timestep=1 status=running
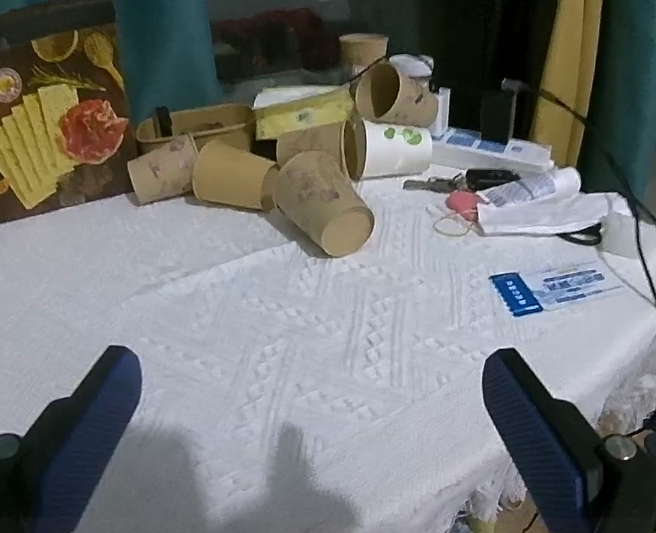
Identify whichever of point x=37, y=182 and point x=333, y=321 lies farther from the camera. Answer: point x=37, y=182
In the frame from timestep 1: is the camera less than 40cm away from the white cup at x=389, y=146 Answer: no
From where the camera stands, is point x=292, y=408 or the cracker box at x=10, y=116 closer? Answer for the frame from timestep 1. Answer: point x=292, y=408
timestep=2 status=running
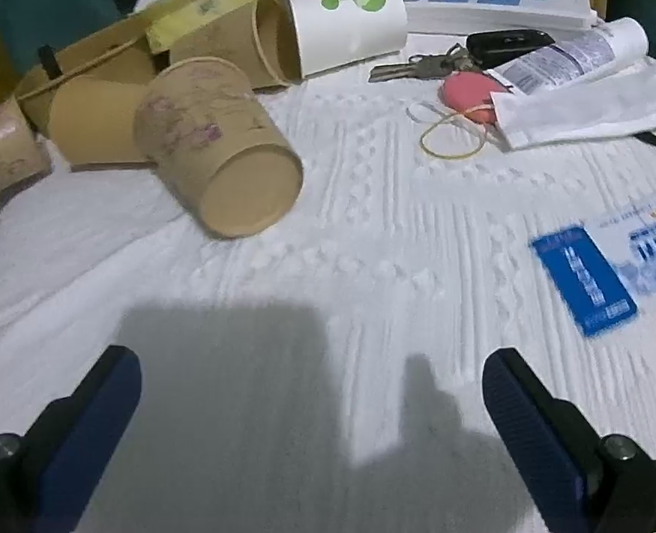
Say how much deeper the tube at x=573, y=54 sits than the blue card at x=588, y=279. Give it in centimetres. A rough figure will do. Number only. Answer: 7
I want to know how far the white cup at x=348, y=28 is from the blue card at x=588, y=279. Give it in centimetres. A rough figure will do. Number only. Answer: 23
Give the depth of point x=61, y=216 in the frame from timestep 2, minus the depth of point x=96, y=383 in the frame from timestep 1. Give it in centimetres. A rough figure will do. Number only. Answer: 20
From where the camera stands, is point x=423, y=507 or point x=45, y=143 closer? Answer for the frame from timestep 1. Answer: point x=423, y=507
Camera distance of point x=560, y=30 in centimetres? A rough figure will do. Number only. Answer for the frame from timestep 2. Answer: 28
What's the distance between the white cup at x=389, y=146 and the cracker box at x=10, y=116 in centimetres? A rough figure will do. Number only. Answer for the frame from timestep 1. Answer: 45
